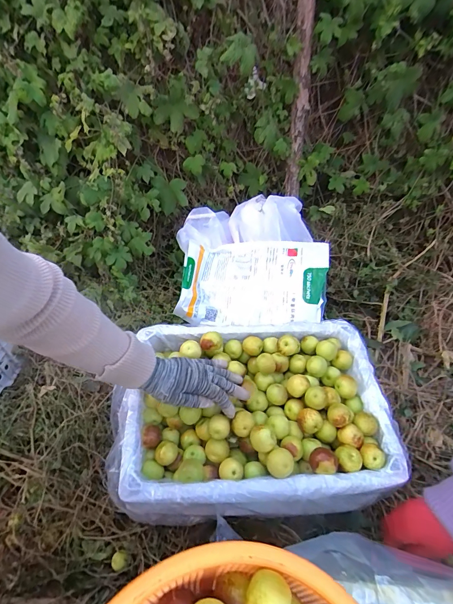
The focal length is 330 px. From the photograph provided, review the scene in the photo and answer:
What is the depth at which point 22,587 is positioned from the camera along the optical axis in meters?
0.56

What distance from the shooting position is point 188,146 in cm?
99.7

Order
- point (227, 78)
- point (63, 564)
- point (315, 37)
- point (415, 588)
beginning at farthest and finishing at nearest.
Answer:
1. point (227, 78)
2. point (315, 37)
3. point (63, 564)
4. point (415, 588)

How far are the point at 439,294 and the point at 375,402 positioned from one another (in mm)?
725

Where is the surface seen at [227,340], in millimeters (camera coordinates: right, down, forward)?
(2, 75, 642)

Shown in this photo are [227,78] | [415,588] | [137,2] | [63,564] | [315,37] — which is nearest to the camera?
[415,588]

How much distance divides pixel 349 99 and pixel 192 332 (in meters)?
0.85

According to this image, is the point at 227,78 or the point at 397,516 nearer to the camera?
the point at 397,516

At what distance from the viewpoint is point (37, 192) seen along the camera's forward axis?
907 mm

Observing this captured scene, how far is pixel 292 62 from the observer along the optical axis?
0.88 meters

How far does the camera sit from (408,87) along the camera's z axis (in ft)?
2.81

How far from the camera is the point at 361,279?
41.90 inches

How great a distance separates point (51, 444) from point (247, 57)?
0.95 meters

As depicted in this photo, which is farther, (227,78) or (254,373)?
(227,78)

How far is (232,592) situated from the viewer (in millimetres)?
265

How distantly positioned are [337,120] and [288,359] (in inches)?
32.41

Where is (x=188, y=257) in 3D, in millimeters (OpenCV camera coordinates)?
(-107, -125, 932)

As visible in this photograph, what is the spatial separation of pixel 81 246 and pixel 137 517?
70.5 cm

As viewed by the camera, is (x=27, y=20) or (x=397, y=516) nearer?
(x=397, y=516)

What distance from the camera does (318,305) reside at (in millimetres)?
867

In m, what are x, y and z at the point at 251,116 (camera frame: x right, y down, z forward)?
(0.076, -0.563, 1.006)

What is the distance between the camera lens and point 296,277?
889mm

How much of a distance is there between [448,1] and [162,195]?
0.81 meters
